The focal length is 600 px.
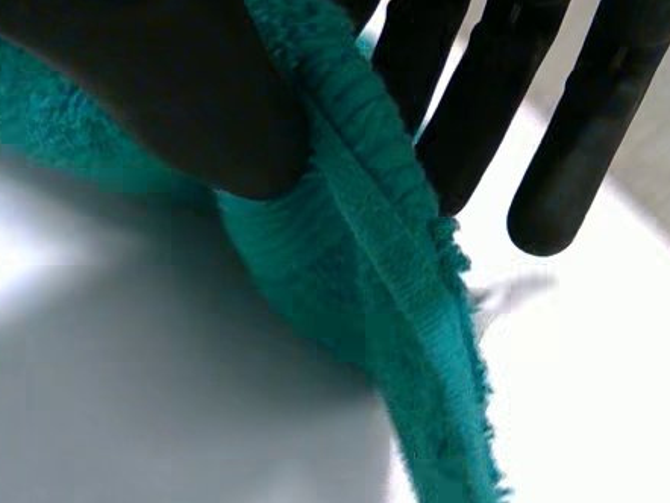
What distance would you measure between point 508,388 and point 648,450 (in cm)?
9.1

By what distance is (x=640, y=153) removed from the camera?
21.89 inches

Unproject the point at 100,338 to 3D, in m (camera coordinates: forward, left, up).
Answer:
(0.160, 0.061, -0.023)

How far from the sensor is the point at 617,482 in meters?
0.249

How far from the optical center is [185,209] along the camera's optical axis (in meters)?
0.202

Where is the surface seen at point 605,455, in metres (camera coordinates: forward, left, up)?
(0.256, -0.118, -0.089)

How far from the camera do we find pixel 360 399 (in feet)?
0.642

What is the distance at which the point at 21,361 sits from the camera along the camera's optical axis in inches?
5.72

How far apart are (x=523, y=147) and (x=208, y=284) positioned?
35.9cm

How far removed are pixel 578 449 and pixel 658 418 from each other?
0.089 m

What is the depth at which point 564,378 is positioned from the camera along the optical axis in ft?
0.918

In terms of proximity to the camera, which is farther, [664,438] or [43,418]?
[664,438]

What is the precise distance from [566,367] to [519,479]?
0.087m

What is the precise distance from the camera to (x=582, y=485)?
23.4 centimetres

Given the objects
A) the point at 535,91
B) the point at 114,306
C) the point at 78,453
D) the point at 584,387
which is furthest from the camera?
the point at 535,91

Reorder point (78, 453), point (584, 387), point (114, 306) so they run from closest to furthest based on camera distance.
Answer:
1. point (78, 453)
2. point (114, 306)
3. point (584, 387)

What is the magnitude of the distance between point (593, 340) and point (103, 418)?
0.866ft

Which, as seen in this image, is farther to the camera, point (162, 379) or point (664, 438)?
point (664, 438)

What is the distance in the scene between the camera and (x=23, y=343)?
0.148 metres

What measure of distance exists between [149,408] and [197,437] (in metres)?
0.015

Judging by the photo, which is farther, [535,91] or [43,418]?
[535,91]

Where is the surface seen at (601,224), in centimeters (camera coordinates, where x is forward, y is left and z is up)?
(46.7, -21.2, 2.1)

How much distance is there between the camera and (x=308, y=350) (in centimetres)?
19.6
